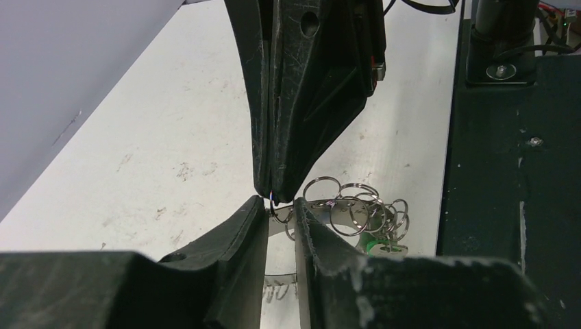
point-to-point distance the surface at (505, 129)–the surface at (51, 90): 31.6 inches
larger camera distance the surface at (565, 215) or the surface at (96, 199): the surface at (96, 199)
less depth (the surface at (505, 129) vs the surface at (51, 90)): the surface at (505, 129)
farther item, the surface at (537, 182) vs the surface at (420, 95): the surface at (420, 95)
est. distance the surface at (420, 95) to the surface at (565, 215): 7.9 inches
the surface at (283, 239) range from camera: 13.2 inches
true distance the surface at (96, 199) to the surface at (537, 182): 23.3 inches
